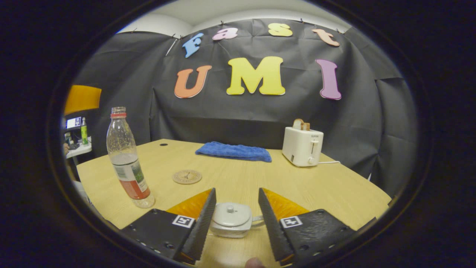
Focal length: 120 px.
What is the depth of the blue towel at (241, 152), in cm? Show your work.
True size: about 35.4 cm
Edge pixels: (200, 147), (270, 156)
Size in the image = sqrt((270 - 200)^2 + (156 - 147)^2) = 71 px
Depth = focal length * true size / size in the image = 120 * 35.4 / 71 = 59.8 cm
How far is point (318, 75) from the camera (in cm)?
49.5
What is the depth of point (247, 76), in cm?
65.9
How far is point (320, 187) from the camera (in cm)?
26.0
